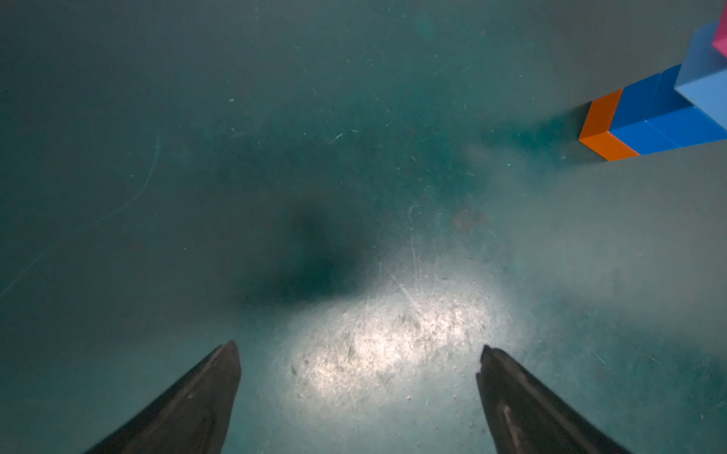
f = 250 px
Question: depth check: the surface at (323, 249) vs the surface at (200, 372), which is farther
Tell me briefly.
Answer: The surface at (323, 249), it's more distant.

Question: Has the surface at (644, 319) got more than 10cm of space between it and the camera?
Answer: yep

Question: What's the camera's distance to the orange brick at (601, 125), in cm? Tell me briefly.
Answer: Somewhere near 16.7cm.

Question: In this picture, how far from the camera is the surface at (269, 33), in cm? Tell me briefly.
Answer: Its depth is about 14.1cm.

Question: Looking at this photo, what's the depth of the surface at (347, 40), in cm? Tell me briefly.
Answer: It's about 14.9cm away.

Question: From the camera, how far is the surface at (462, 47), in cm? Tell me briefly.
Answer: Estimated at 16.3cm.

